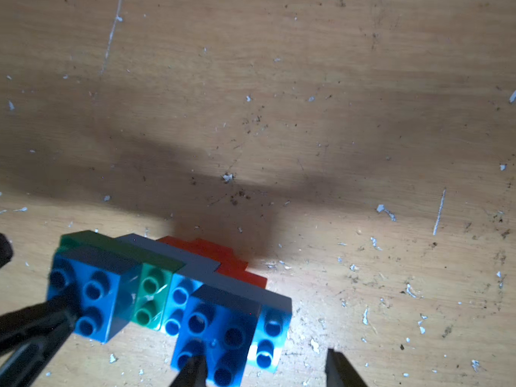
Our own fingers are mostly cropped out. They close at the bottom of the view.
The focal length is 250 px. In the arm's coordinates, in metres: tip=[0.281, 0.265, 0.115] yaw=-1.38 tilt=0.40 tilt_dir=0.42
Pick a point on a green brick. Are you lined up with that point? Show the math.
Green brick: at (149, 301)
Where the gripper would land: (263, 342)
Gap right in the picture ~ -0.054 m
Gap up in the picture ~ 0.014 m
Picture right, in the arm's axes = (cos(yaw), sin(yaw)) = (cos(-1.38), sin(-1.38)) = (0.190, -0.982)
Picture up, in the arm's axes = (-sin(yaw), cos(yaw)) = (0.982, 0.190)
Move = gap right * picture right + gap up * picture up = -0.054 * (0.190, -0.982) + 0.014 * (0.982, 0.190) = (0.003, 0.056) m
Goal = tip + move = (0.281, 0.265) + (0.003, 0.056) = (0.284, 0.321) m
Length of the move = sqrt(0.003**2 + 0.056**2) = 0.056 m
Lined up (within 0.02 m)? 0.056 >= 0.02, so no
